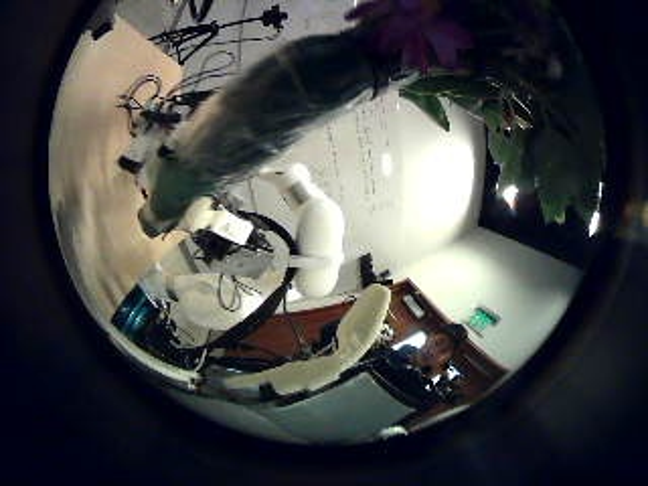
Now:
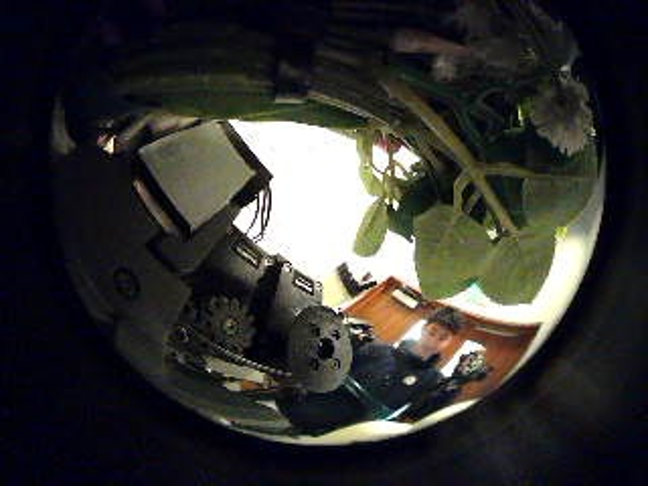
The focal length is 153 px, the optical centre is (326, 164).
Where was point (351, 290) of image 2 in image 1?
[367, 282]
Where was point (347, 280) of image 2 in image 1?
[366, 272]
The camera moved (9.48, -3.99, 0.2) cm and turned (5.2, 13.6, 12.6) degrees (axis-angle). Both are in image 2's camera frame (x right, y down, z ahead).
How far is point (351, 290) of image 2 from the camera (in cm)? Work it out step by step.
In image 1: (367, 282)
Lens distortion: too large to triangulate
Depth ≈ 106.4 cm
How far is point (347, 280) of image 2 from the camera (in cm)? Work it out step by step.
In image 1: (366, 272)
Lens distortion: too large to triangulate
Depth ≈ 106.6 cm
